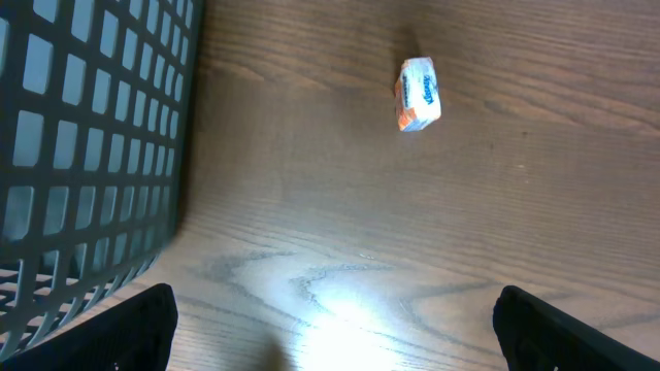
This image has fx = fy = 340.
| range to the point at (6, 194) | 5.9 inches |
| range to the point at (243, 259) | 14.5 inches |
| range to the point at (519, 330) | 3.3 inches |
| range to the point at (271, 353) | 14.4 inches |
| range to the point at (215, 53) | 14.8 inches |
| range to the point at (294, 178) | 14.5 inches |
